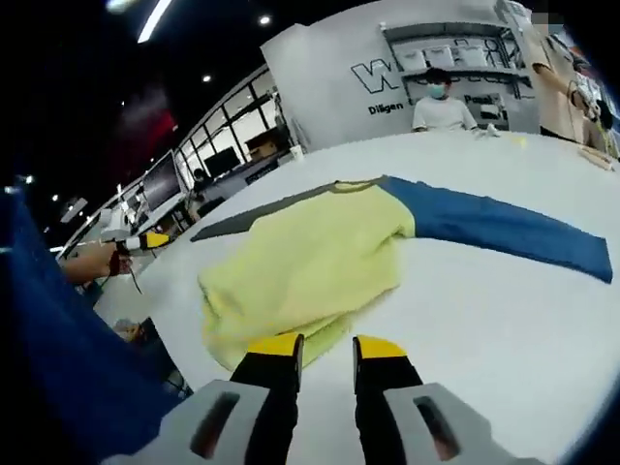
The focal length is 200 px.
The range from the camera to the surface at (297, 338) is 3.9 inches.
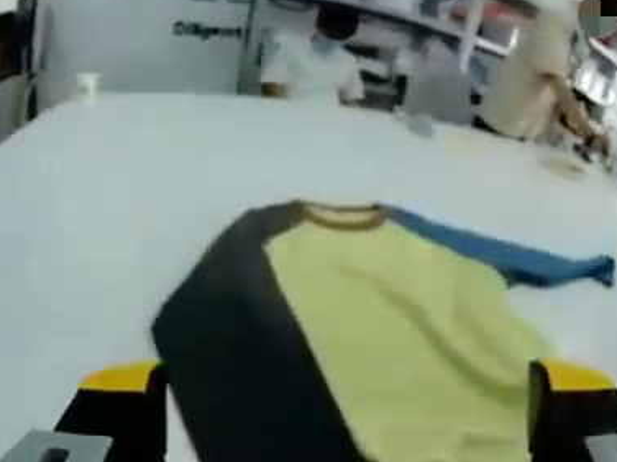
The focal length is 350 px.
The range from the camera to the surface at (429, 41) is 103.8 inches.
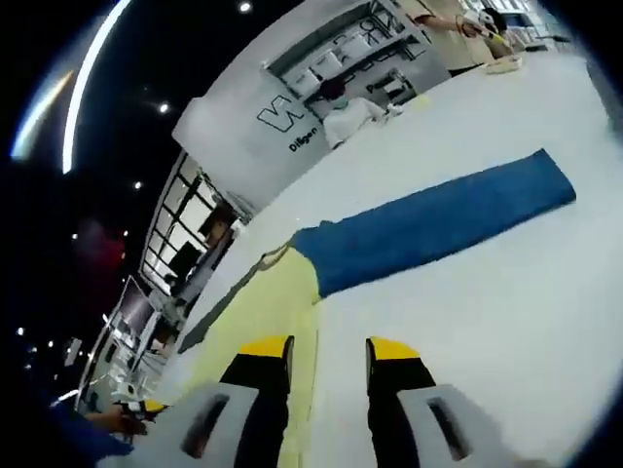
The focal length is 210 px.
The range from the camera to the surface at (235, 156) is 101.4 inches.
